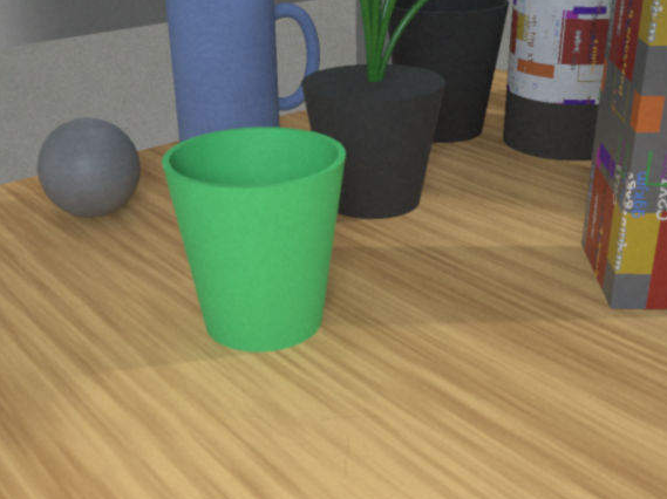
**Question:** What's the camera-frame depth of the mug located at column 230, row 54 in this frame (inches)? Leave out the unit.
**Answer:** 21.7

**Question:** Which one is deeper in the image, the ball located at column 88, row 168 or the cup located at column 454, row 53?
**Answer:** cup

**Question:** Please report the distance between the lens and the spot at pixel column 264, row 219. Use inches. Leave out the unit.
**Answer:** 12.9

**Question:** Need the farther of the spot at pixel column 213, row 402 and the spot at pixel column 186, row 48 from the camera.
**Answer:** spot at pixel column 186, row 48

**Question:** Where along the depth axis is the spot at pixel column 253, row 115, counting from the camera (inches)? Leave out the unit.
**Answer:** 22.7

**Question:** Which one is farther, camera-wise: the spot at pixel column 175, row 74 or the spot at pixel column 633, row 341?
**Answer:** spot at pixel column 175, row 74

